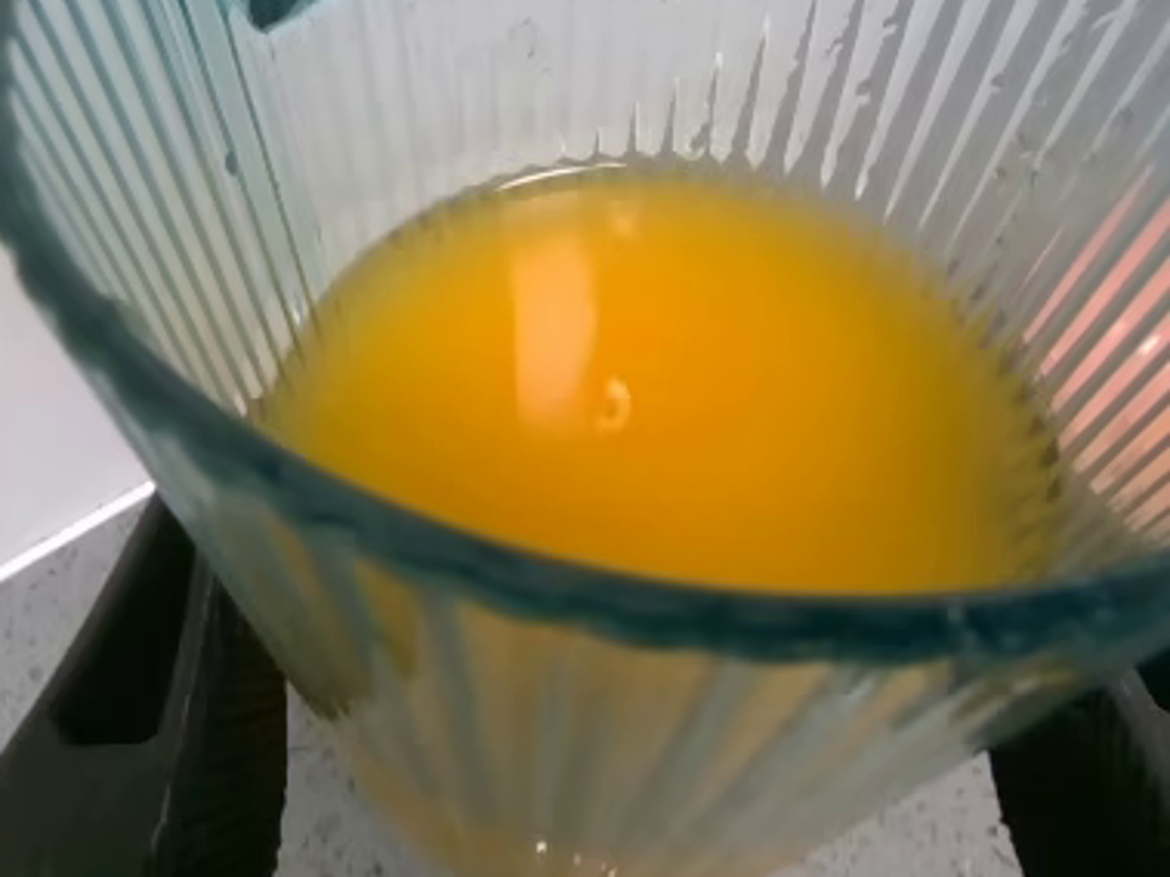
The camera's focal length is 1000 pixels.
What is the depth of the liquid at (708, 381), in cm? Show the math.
Real span ≈ 7.9 cm
Edge pixels: (326, 305), (1052, 451)
Apparent span = √((1052 − 326)² + (451 − 305)²) = 741 px
Depth = focal length × real span / apparent span = 1000 × 7.9 / 741 = 10.7 cm
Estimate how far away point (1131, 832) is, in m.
0.07
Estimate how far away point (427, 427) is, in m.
0.11
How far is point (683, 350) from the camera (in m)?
0.12
